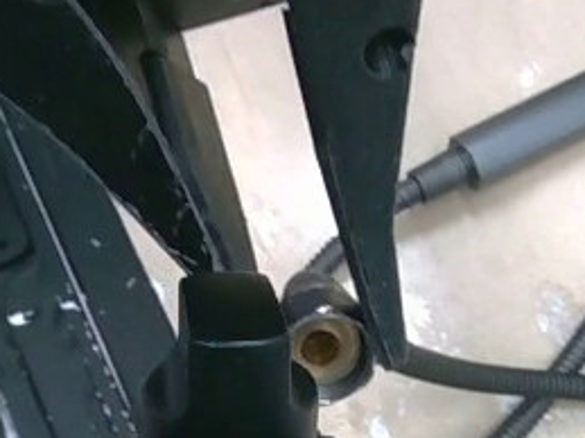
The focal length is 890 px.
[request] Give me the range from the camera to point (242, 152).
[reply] The distance from the camera to point (242, 152) comes out to 51.9 centimetres.
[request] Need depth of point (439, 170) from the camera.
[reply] Point (439, 170) is at a depth of 47.5 centimetres.
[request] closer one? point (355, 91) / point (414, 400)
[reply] Weighing point (355, 91) against point (414, 400) for camera distance, the nearer is point (355, 91).
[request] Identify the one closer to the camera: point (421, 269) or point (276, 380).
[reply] For point (421, 269) versus point (276, 380), closer to the camera is point (276, 380).
